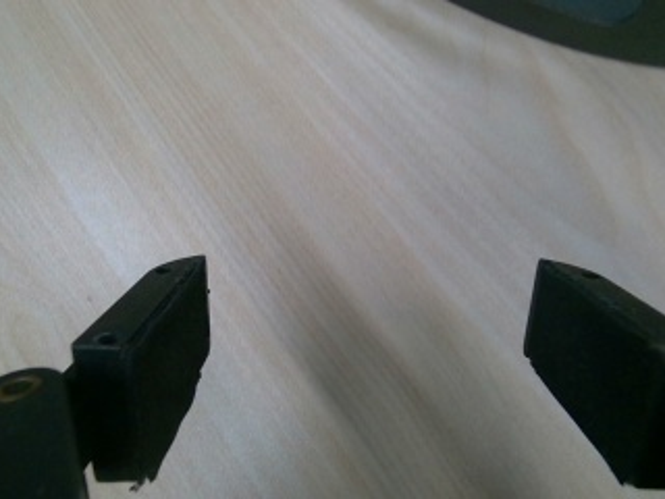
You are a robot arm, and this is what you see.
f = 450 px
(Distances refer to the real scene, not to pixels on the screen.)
Measured point to point, the spot at x=308, y=466 and the spot at x=254, y=408 are 2.4 cm apart.
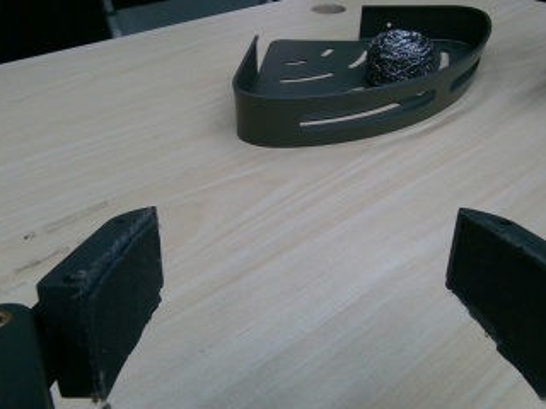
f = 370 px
Measured point to point, the spot at x=212, y=331 and the spot at x=517, y=278 are 13.5 cm apart.
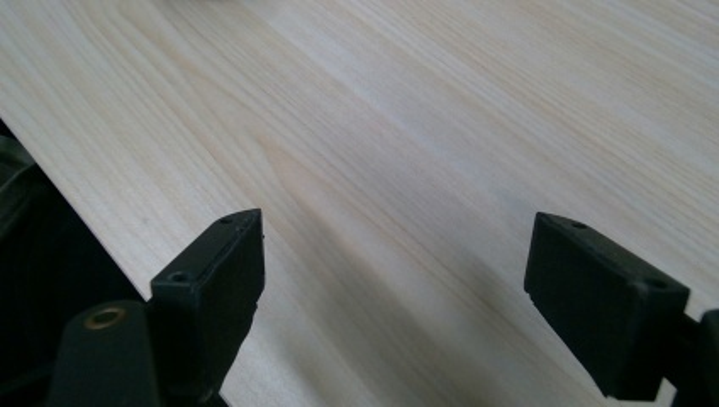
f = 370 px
Measured point to point, the spot at x=165, y=223 and the spot at x=557, y=221 are 12.7 cm apart.
